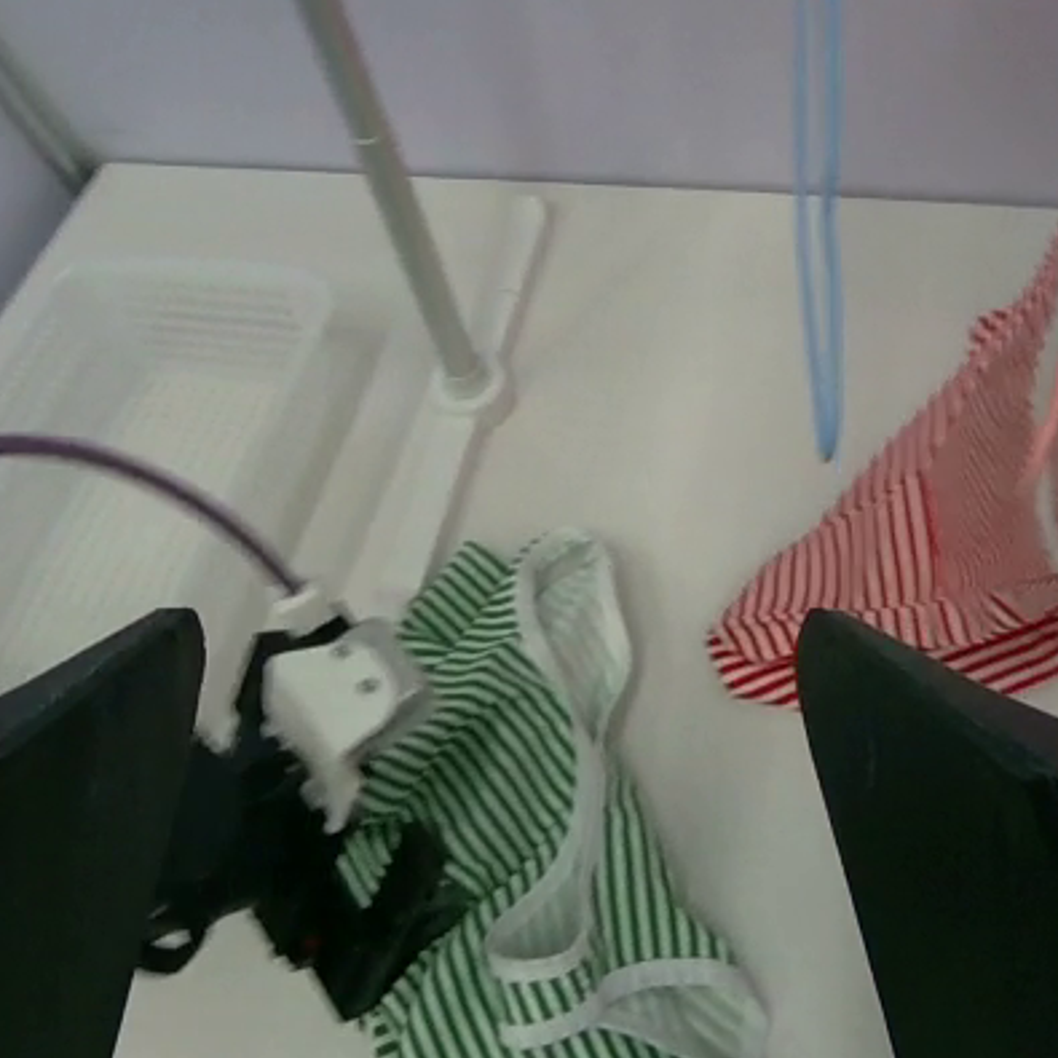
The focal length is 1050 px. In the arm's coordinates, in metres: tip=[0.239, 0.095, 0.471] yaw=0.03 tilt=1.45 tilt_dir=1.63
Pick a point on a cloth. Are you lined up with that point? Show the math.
Cloth: pixel (579, 1000)
Where the gripper would land if it went straight down: (742, 1009)
Offset right in the picture ≈ -0.073 m
Offset up in the picture ≈ 0.001 m
Picture right, in the arm's axes = (cos(yaw), sin(yaw)) = (cos(0.03), sin(0.03)) = (1.000, 0.030)
Picture up, in the arm's axes = (-sin(yaw), cos(yaw)) = (-0.030, 1.000)
Move = offset right · picture right + offset up · picture up = -0.073 · (1.000, 0.030) + 0.001 · (-0.030, 1.000) = (-0.073, -0.001) m
Goal = tip + move = (0.239, 0.095) + (-0.073, -0.001) = (0.166, 0.094) m
Distance to move = √((-0.073)² + (-0.001)²) = 0.073 m
Lined up (within 0.02 m)? 0.073 ≥ 0.02, so no
